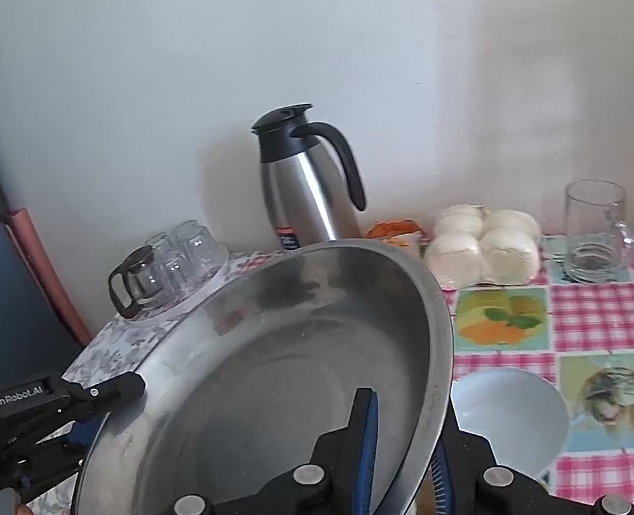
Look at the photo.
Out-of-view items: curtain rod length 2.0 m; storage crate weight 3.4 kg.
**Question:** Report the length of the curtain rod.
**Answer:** The curtain rod is 2.0 m long.

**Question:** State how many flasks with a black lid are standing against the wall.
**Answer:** There is one flask with a black lid.

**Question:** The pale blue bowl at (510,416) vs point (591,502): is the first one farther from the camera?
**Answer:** yes

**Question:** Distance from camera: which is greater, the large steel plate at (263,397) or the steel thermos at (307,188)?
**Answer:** the steel thermos

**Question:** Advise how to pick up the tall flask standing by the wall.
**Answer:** Grip it firmly by its black handle and keep it upright in case it holds liquid.

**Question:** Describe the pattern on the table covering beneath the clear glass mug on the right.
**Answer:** It has pink and white checks alternating with panels of printed food pictures.

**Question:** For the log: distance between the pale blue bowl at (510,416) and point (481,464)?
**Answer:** 24.9 centimetres

